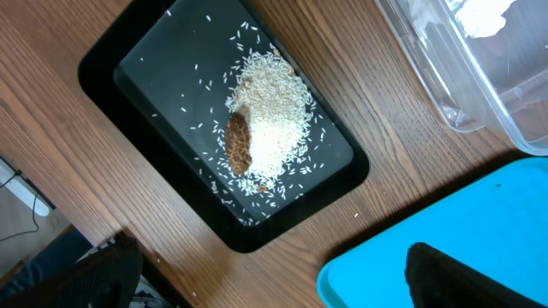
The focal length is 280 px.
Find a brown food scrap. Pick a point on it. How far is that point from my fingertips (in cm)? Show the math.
Where the fingertips would meet: at (272, 253), depth ≈ 9.5 cm
Brown food scrap: at (236, 135), depth ≈ 29.2 cm
Ahead = object depth - fingertip depth = 29.2 - 9.5 = 19.7 cm
Right of the fingertips ≈ -3.9 cm
Down from the fingertips ≈ -5.4 cm
Straight-line distance = √(ahead² + right² + down²) = √(19.7² + (-3.9)² + (-5.4)²) = 20.8 cm
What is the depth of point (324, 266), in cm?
34.8
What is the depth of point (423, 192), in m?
0.313
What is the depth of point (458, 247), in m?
0.326
